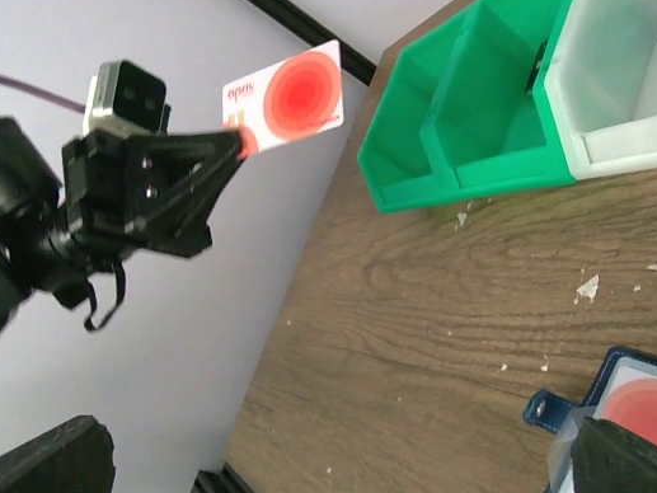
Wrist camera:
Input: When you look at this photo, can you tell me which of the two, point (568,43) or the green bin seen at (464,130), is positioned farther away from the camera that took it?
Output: the green bin seen at (464,130)
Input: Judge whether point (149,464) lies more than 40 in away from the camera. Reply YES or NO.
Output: NO
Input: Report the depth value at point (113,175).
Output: 12.5 in
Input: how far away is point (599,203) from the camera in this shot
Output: 13.4 in
